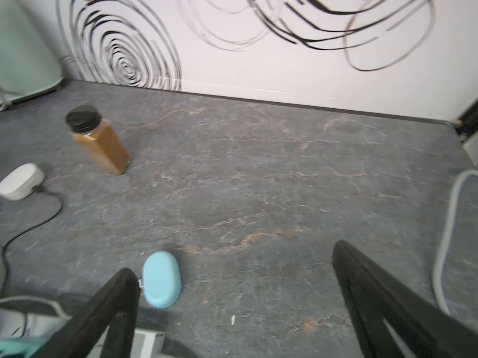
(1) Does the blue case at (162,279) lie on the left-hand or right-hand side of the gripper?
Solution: Left
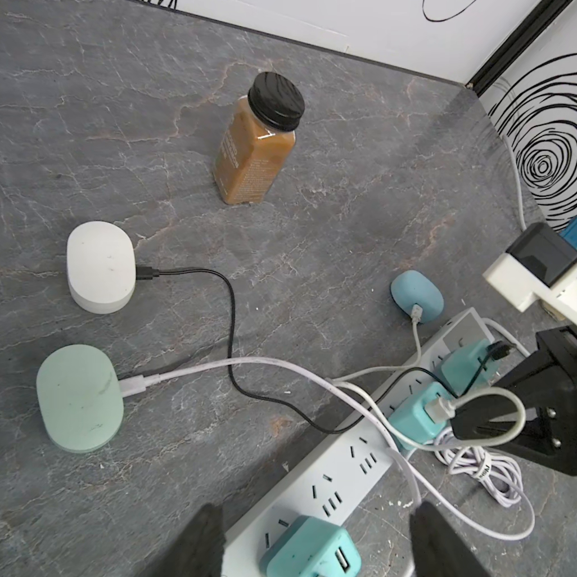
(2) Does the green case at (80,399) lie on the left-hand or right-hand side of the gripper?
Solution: Left
